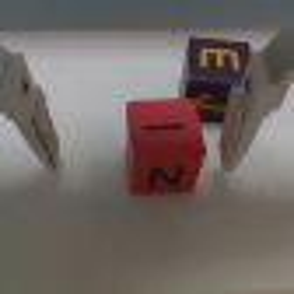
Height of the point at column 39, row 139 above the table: 1 inch
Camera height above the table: 7 inches
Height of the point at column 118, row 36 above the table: 0 inches
